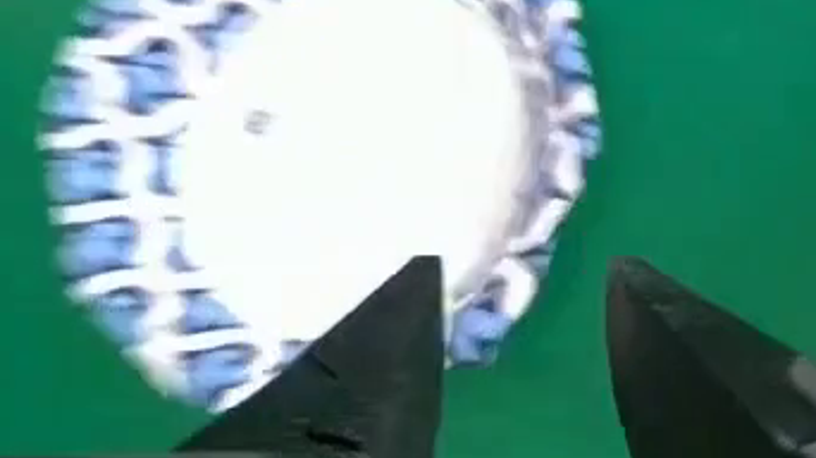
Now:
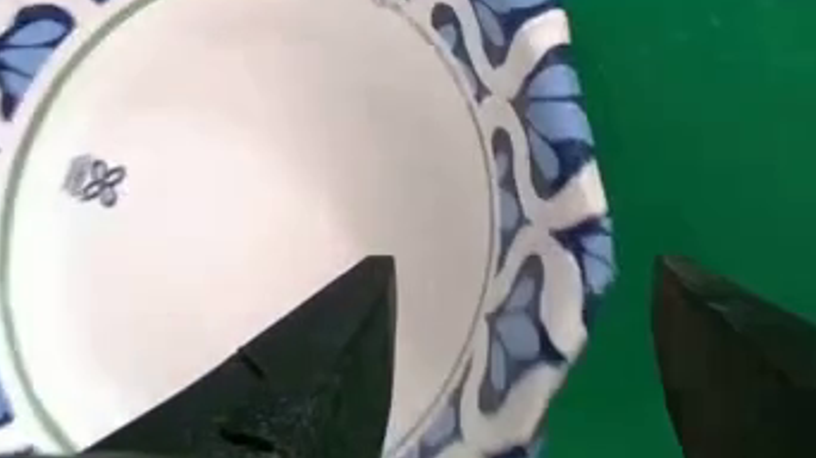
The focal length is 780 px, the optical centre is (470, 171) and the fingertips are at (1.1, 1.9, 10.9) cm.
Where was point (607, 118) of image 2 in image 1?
[601, 89]
